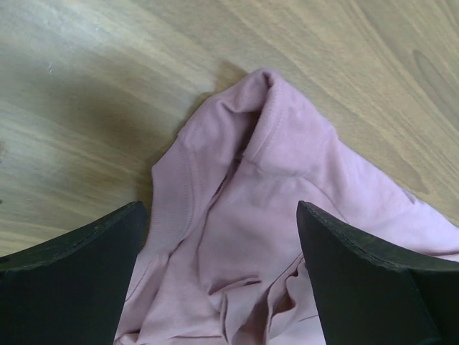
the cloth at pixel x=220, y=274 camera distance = 20.6 cm
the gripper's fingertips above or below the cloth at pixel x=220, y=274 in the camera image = above
